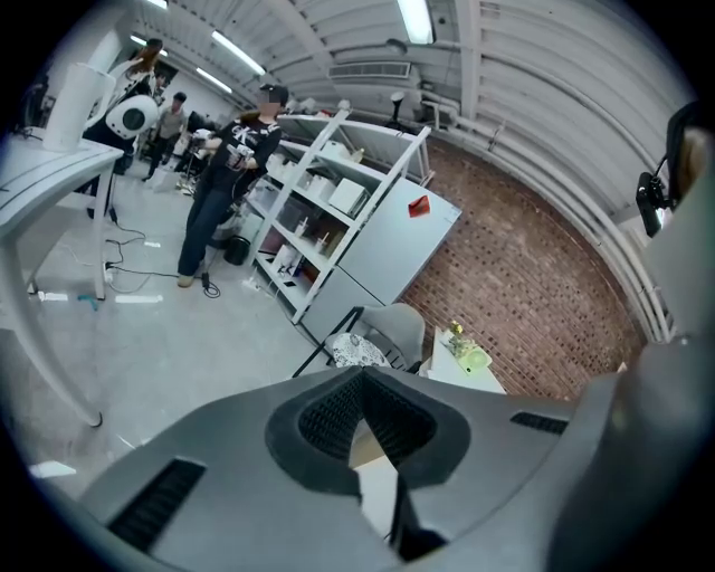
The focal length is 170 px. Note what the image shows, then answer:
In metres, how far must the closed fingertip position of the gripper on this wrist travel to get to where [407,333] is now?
1.08

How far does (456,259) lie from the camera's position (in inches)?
61.41

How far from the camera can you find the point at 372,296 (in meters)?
1.24

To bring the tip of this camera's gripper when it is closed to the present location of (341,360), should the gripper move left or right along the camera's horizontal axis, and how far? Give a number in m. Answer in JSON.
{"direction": "left", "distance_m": 0.102}

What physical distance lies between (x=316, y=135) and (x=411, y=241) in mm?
2251

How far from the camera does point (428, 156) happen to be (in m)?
1.66

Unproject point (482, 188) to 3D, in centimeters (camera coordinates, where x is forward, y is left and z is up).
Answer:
(144.0, -130.2, 102.2)

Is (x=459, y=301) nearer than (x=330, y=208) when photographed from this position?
No

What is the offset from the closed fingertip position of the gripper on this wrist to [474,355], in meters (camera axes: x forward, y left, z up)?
(0.736, -0.664, -0.376)

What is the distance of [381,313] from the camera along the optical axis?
115.3 centimetres

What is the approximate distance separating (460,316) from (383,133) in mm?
1859

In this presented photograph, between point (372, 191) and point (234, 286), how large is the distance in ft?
5.26

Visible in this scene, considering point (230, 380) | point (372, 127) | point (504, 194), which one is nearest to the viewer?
point (230, 380)

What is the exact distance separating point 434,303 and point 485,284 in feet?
1.81

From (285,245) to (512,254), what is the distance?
2302mm

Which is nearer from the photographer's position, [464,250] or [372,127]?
[372,127]

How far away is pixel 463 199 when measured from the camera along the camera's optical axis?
1.52 meters

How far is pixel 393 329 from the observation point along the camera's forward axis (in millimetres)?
1140

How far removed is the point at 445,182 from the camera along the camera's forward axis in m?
1.59

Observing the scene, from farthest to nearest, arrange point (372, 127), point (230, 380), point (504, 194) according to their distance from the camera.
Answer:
1. point (504, 194)
2. point (372, 127)
3. point (230, 380)

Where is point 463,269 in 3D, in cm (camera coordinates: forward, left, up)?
(153.5, -102.3, 13.6)

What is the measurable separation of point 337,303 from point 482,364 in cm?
108.1

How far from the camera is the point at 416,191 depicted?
3.655ft

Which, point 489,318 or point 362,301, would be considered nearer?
point 362,301

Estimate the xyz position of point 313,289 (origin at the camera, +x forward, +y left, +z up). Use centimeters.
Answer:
(139.9, 39.8, -5.5)

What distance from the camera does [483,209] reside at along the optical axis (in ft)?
4.75

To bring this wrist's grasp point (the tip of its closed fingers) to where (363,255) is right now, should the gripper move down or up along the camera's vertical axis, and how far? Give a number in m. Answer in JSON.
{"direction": "up", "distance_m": 0.268}
